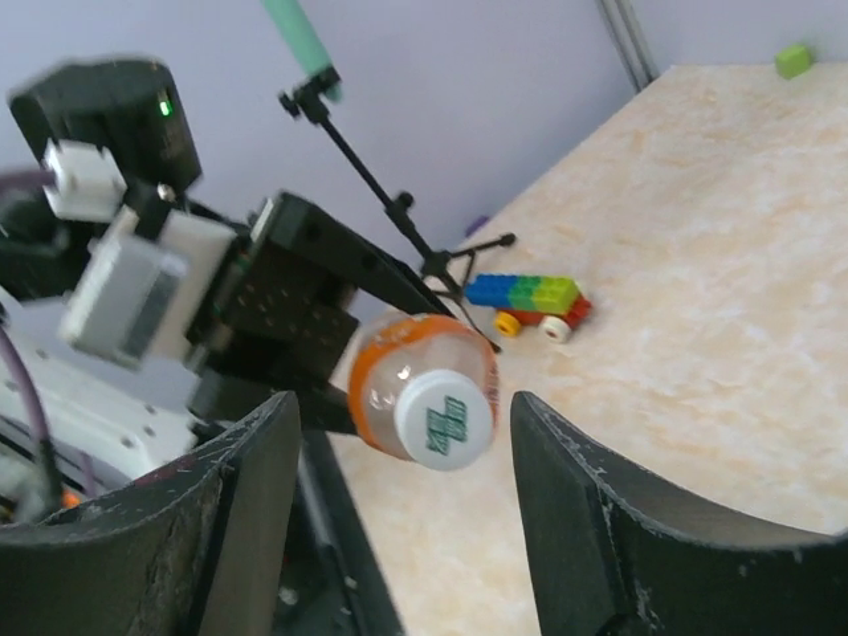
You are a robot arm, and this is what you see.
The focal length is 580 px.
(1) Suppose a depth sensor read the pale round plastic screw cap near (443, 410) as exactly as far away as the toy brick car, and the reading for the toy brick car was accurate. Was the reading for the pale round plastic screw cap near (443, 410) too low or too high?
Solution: Too high
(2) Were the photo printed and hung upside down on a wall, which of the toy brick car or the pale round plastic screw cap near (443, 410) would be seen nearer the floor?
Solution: The toy brick car
